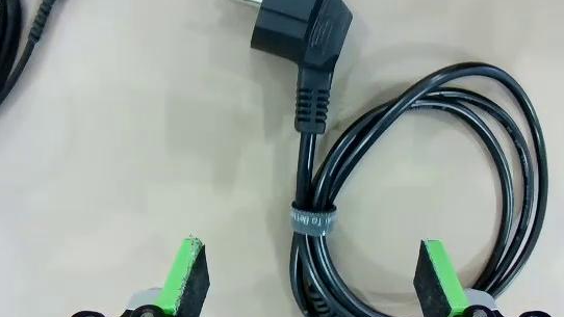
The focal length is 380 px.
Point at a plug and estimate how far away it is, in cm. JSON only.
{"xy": [303, 21], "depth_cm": 13.1}
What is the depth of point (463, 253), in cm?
20.1
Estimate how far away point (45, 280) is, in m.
0.174
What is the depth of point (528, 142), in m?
0.191
